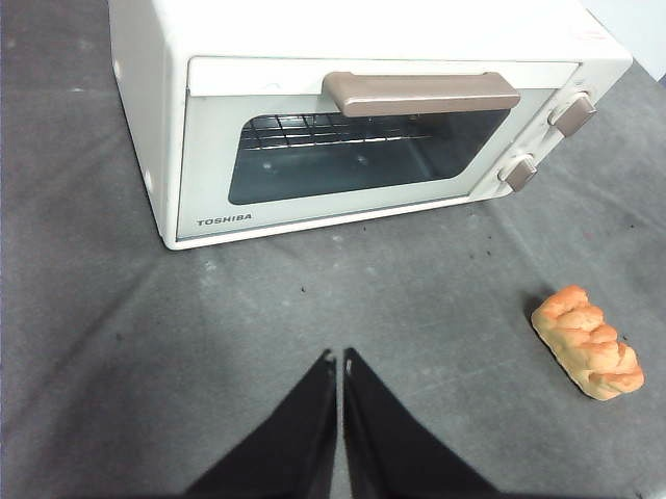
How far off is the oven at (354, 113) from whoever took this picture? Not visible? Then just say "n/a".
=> ~26.2 centimetres.
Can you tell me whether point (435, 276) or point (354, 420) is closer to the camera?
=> Point (354, 420).
